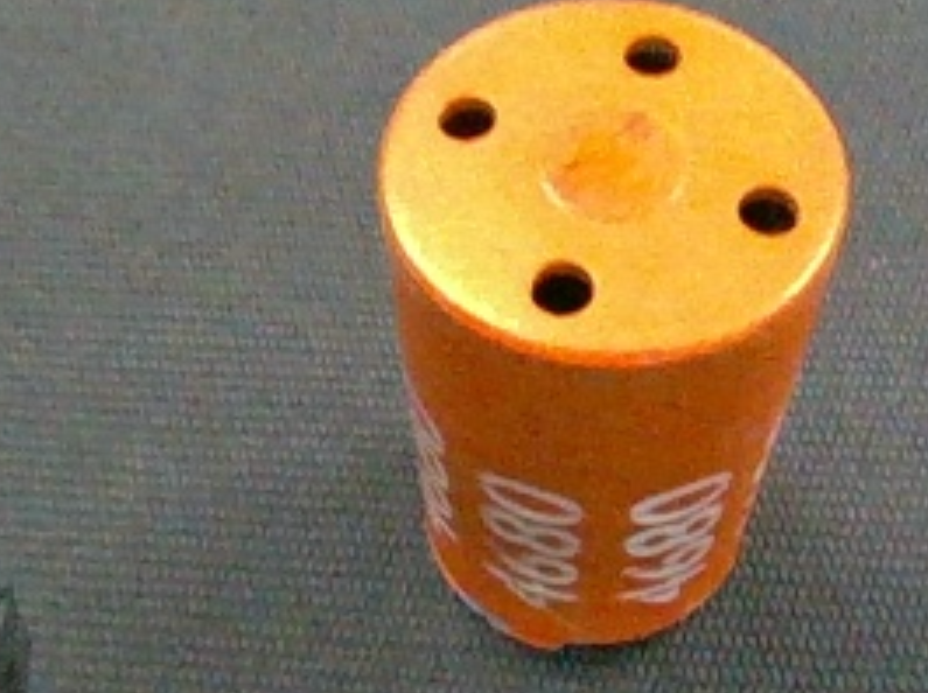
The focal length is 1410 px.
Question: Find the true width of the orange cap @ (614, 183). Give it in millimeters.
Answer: Looks like 42mm.

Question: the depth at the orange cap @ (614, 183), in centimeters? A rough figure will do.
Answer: 14cm or so.

